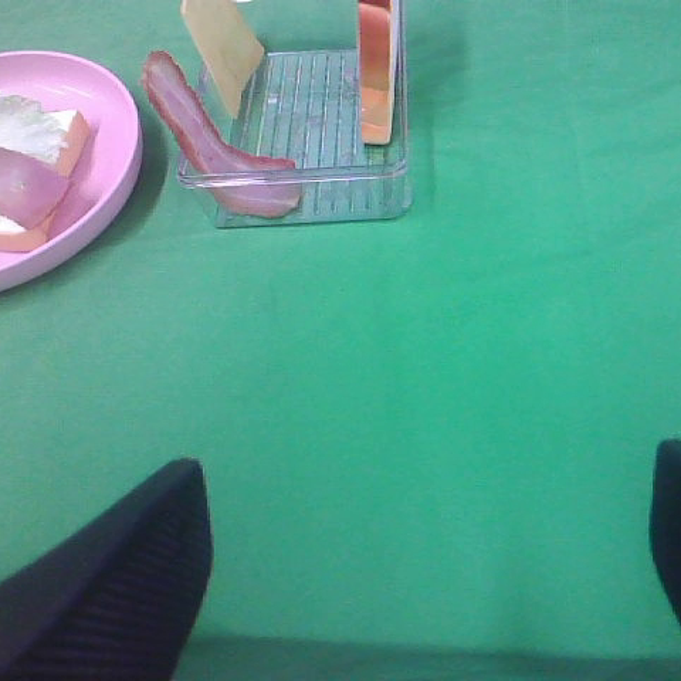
Give the along-axis distance from the fingertip plane to the bacon strip at <10, 183>.
a) 324 mm b) 571 mm
Answer: a
Relative to my gripper, is the bacon strip at <10, 183> on the left or the right?
a) right b) left
Answer: b
